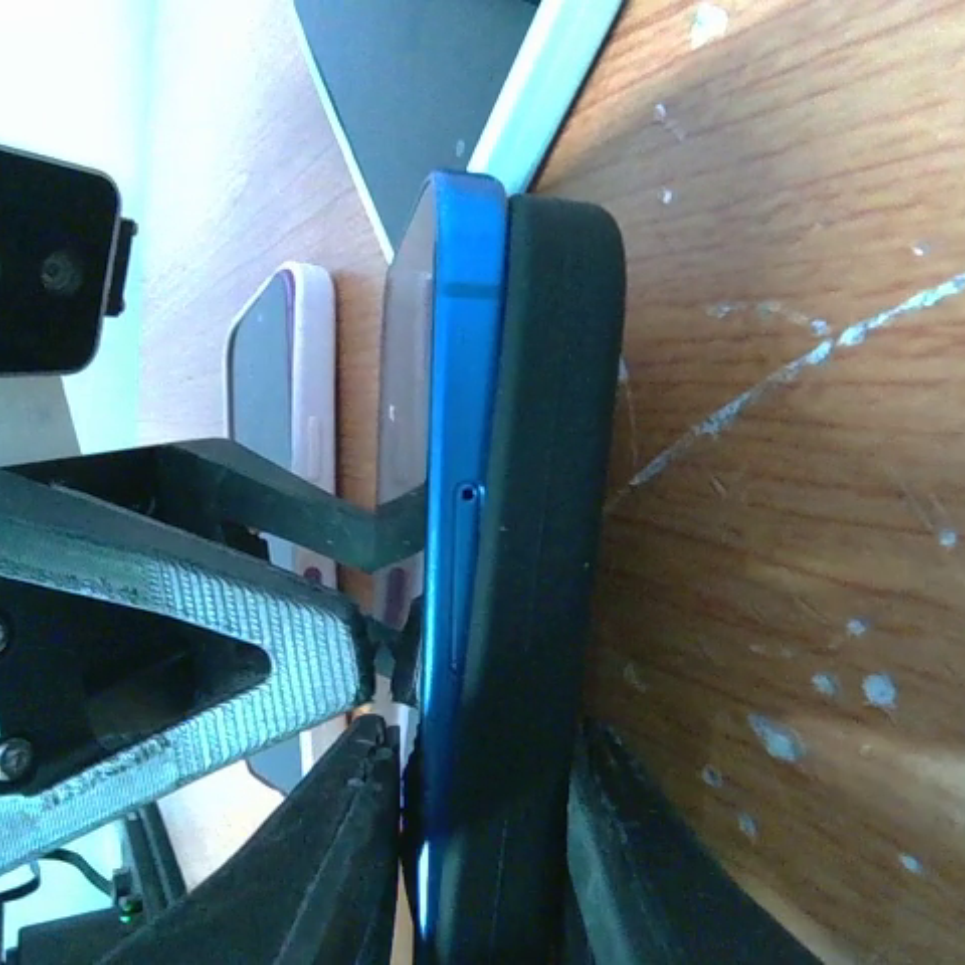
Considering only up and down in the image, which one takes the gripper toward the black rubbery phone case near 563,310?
Up.

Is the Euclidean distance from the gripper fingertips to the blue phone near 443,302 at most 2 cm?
No.

